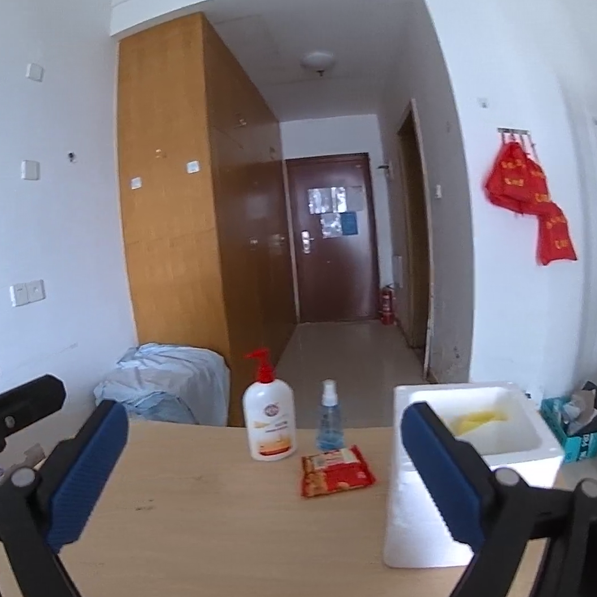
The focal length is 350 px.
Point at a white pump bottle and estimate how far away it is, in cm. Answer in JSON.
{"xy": [269, 424], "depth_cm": 53.0}
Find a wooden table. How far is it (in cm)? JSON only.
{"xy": [207, 543], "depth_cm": 36.9}
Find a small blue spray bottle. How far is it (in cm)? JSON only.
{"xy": [328, 422], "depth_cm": 54.7}
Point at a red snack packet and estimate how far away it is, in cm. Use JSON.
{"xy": [337, 471], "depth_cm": 47.0}
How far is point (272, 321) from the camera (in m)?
2.945
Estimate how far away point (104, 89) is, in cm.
157.3
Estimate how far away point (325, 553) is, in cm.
33.6
